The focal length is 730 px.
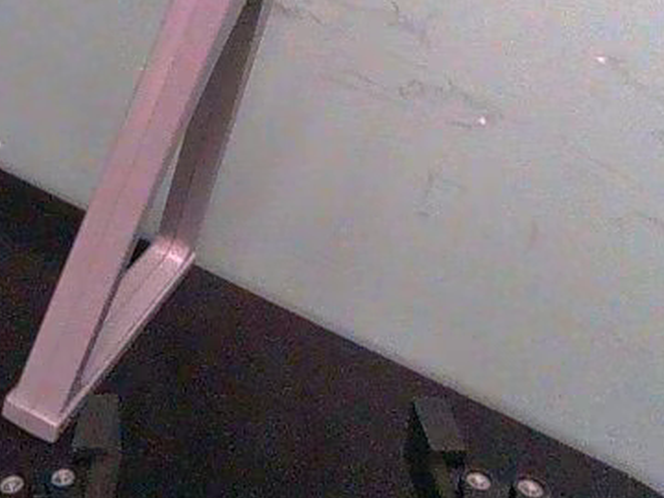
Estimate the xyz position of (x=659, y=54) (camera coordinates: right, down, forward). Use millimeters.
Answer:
(157, -95, 368)

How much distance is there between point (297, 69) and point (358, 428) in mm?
193

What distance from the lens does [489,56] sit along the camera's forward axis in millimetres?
378

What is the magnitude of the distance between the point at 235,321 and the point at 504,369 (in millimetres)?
162

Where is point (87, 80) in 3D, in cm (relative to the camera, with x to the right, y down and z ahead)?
(-14.7, -10.2, 41.7)

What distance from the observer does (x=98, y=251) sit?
271mm

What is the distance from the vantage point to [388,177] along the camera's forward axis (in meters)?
0.41

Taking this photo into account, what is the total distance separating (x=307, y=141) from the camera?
40.9 cm

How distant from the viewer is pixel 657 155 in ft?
1.28

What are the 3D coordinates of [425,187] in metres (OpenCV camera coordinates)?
(0.050, -0.035, 0.412)

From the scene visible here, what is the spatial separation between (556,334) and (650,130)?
12.5 centimetres

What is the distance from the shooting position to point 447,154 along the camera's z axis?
0.40 meters

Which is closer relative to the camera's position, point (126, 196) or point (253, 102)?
point (126, 196)

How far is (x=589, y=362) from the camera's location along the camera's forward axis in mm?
442

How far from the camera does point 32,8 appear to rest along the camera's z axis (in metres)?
0.40

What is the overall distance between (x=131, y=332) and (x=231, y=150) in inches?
4.86

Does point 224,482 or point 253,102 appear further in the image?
point 253,102

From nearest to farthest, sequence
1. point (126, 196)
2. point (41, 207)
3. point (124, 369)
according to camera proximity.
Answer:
point (126, 196) → point (124, 369) → point (41, 207)

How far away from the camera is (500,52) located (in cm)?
37.7

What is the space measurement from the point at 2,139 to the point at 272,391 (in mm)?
238

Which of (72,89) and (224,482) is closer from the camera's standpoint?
(224,482)

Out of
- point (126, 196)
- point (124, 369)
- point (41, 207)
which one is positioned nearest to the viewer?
point (126, 196)

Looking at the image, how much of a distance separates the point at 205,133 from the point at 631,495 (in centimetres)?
31.4
